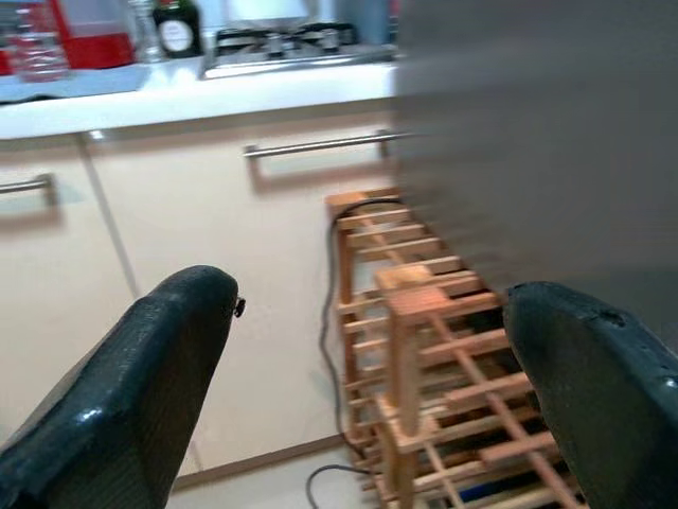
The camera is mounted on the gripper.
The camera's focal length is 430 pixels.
camera range to the cabinets at x=181, y=232 = 22.6 inches.
the point at x=657, y=374 depth value = 2.4 inches.
the point at x=443, y=275 distance from viewpoint = 17.5 inches.
the point at x=231, y=137/the point at x=319, y=383 farther from lens = The point at x=319, y=383.
the point at x=393, y=213 z distance from camera = 21.7 inches.
depth reading for the point at x=400, y=85 = 19.0 inches.
viewer distance to the point at x=418, y=301 = 15.2 inches.
3D dist the point at x=319, y=383 to the cabinets at x=181, y=232 = 15.6 inches.
